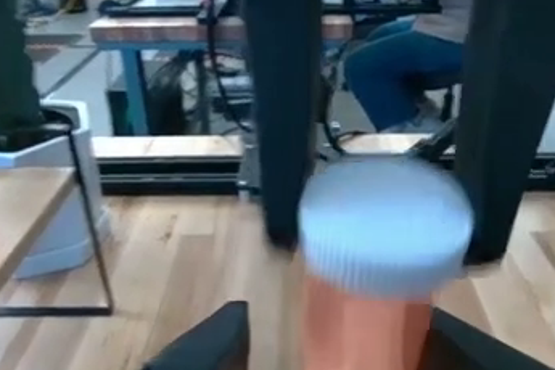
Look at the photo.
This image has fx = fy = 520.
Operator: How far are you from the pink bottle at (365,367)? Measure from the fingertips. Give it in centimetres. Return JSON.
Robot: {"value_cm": 1.8}
